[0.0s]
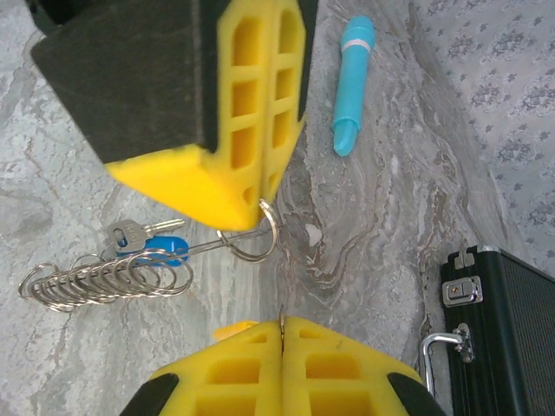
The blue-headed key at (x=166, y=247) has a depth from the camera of 8.9 inches.
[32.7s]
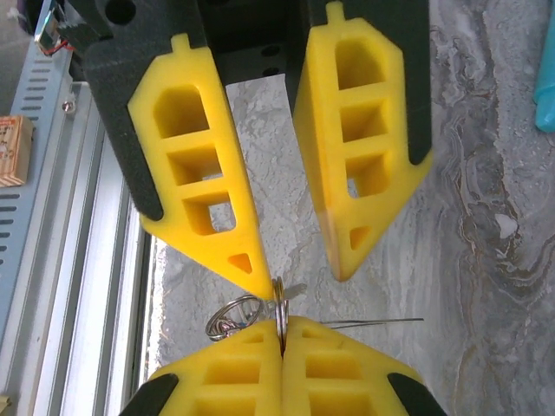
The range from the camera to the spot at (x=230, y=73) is 4.6 inches.
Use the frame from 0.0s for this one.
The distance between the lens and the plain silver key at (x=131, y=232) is 8.9 inches.
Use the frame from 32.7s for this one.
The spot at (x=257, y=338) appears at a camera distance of 3.2 inches.
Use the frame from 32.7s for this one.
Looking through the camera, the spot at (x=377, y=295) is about 10.2 inches away.
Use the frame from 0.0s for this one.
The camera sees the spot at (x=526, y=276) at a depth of 13.8 inches.
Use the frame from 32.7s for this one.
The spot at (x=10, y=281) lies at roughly 10.0 inches from the camera.
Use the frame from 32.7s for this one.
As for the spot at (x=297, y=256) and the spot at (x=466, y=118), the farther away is the spot at (x=466, y=118).
